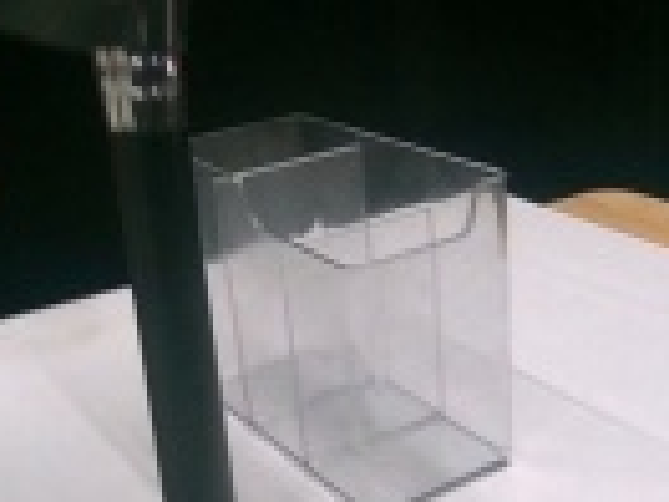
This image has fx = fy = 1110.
What is the depth value of the spot at pixel (x=438, y=220)? Answer in centimetres. Use a full sentence. -> The spot at pixel (x=438, y=220) is at a depth of 36.7 cm.
Which of the spot at pixel (x=377, y=438) or the spot at pixel (x=620, y=78) is the shorter distance from the camera? Use a full sentence. -> Out of the spot at pixel (x=377, y=438) and the spot at pixel (x=620, y=78), closest to the camera is the spot at pixel (x=377, y=438).
What distance separates the spot at pixel (x=620, y=78) from the spot at pixel (x=580, y=129)? Answer in centimetres. Use a full sentence. -> Measured point to point, the spot at pixel (x=620, y=78) and the spot at pixel (x=580, y=129) are 8.9 cm apart.
Let me know the depth of the spot at pixel (x=514, y=114). Answer in centimetres. Use a full sentence. -> The spot at pixel (x=514, y=114) lies at roughly 139.5 cm from the camera.
Say the depth of the spot at pixel (x=387, y=392). Answer in centimetres. Use a full sentence. -> As far as I can tell, the spot at pixel (x=387, y=392) is 33.7 cm from the camera.
Order the spot at pixel (x=316, y=271) and the spot at pixel (x=580, y=129) by distance to the camera: which is closest? Use a full sentence. -> Of the two, the spot at pixel (x=316, y=271) and the spot at pixel (x=580, y=129), the one nearest the camera is the spot at pixel (x=316, y=271).
